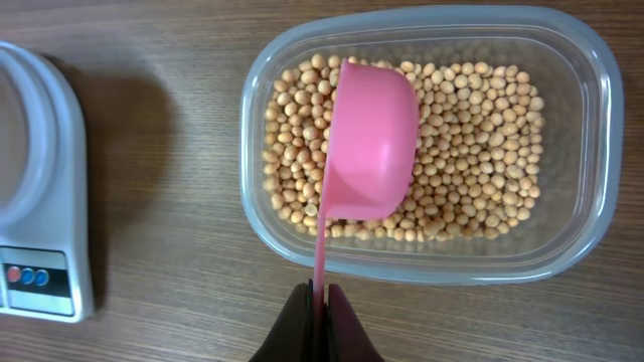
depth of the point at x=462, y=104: 16.9 centimetres
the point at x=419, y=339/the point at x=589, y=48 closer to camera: the point at x=589, y=48
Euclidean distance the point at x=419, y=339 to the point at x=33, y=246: 29.6 centimetres
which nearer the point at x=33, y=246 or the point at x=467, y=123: the point at x=467, y=123
